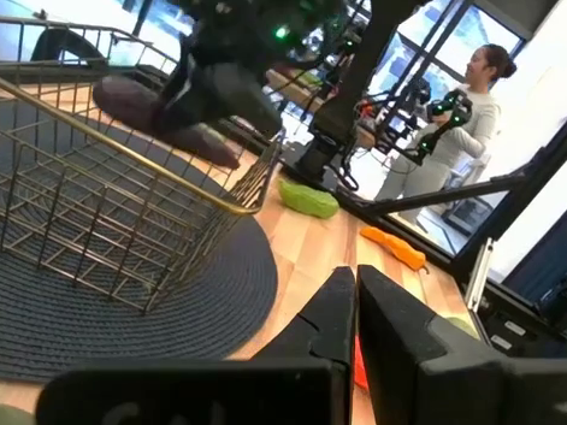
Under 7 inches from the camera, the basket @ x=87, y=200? no
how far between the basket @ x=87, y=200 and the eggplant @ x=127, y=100 around 4.2 inches
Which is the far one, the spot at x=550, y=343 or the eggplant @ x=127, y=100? the spot at x=550, y=343
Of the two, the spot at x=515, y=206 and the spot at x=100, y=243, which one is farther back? the spot at x=515, y=206
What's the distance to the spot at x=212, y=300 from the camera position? around 13.8 inches
